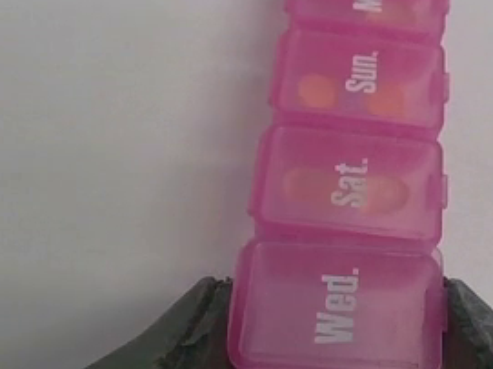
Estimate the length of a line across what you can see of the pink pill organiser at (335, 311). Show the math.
Actual size ≈ 3.7 cm
Edges: (266, 132), (440, 152)
Apparent size = √((440 − 266)² + (152 − 132)²) = 175 px
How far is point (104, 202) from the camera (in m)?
0.175
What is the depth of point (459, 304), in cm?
12.5
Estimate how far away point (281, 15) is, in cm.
20.5
